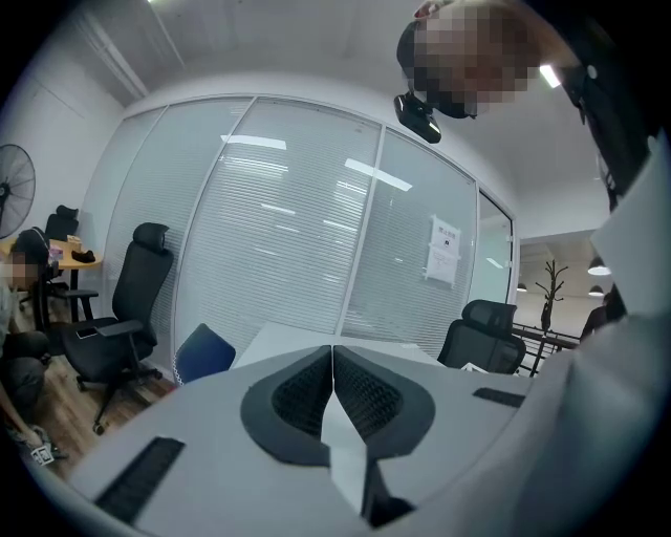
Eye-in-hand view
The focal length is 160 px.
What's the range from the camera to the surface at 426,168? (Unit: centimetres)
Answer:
Depth: 103.0 centimetres.
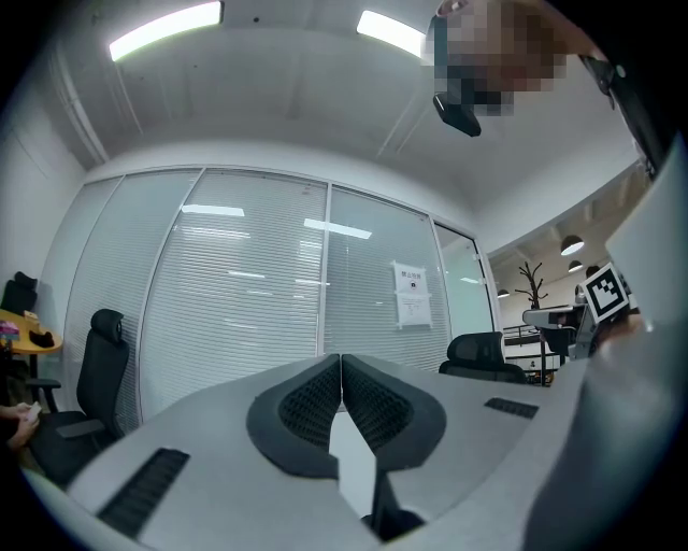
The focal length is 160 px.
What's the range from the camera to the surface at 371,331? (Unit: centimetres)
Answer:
Depth: 95.2 centimetres.
